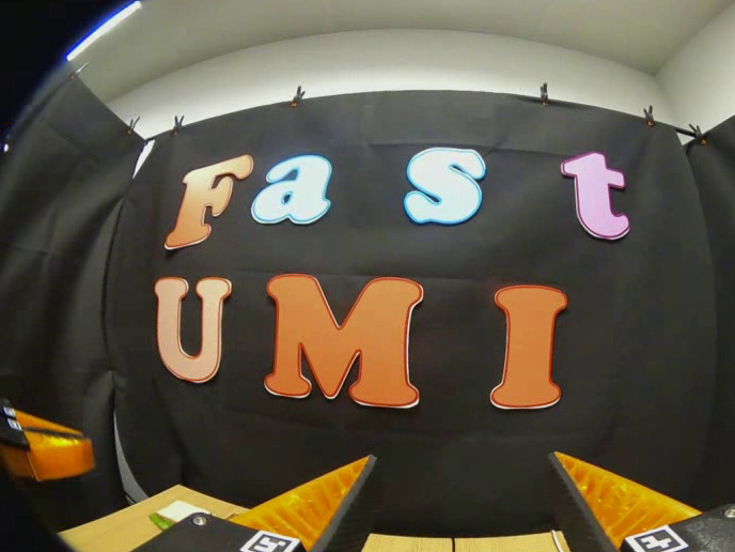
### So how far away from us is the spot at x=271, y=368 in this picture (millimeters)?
I'd say 600 millimeters.

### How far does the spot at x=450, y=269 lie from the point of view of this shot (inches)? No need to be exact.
About 23 inches from the camera.

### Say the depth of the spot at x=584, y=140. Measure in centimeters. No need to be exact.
The camera is 63 centimeters from the spot at x=584, y=140.

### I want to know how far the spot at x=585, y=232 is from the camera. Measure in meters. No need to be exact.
0.55 meters from the camera.

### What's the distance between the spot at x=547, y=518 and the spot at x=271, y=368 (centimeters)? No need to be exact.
It comes to 63 centimeters.

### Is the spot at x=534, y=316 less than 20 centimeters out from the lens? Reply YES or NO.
NO

